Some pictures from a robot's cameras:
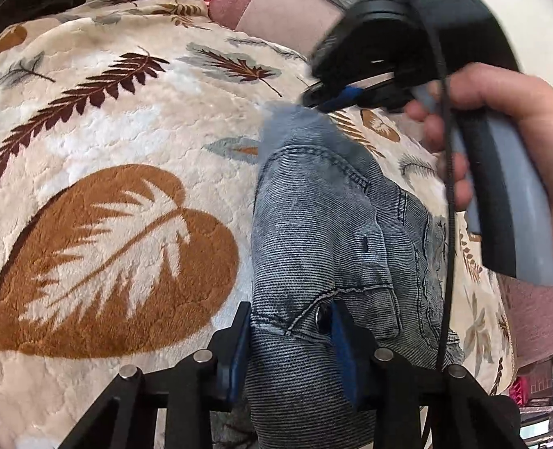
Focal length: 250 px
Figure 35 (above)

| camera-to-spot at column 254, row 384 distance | 9.2 cm. |
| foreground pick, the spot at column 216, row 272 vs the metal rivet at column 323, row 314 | The metal rivet at column 323, row 314. |
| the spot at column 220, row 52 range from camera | 30.3 cm. |
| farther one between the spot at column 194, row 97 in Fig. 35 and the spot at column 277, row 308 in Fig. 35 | The spot at column 194, row 97 in Fig. 35. |
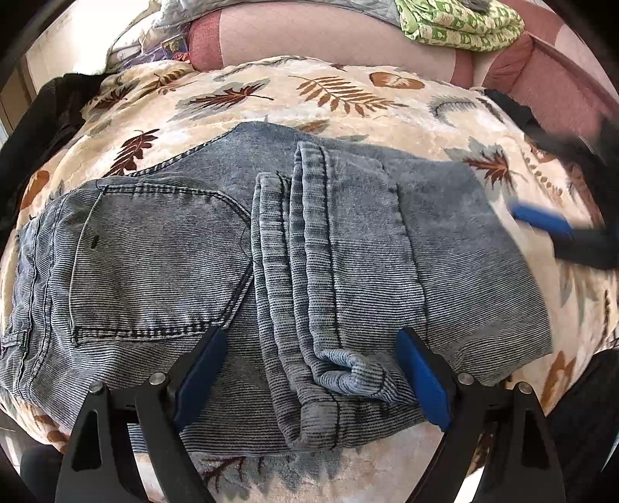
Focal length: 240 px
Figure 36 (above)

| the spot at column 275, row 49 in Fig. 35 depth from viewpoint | 43.1 cm. |
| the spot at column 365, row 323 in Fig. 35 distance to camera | 11.6 cm. |
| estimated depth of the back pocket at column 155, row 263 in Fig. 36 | 11.7 cm. |
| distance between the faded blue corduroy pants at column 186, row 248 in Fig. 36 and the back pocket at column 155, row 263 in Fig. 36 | 2.1 cm. |
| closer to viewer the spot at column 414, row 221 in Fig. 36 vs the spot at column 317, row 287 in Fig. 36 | The spot at column 317, row 287 in Fig. 36. |
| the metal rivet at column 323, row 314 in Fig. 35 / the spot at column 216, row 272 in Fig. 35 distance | 6.6 cm. |
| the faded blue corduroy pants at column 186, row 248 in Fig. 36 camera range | 12.8 cm. |
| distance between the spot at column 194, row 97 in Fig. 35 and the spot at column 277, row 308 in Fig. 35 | 20.9 cm. |
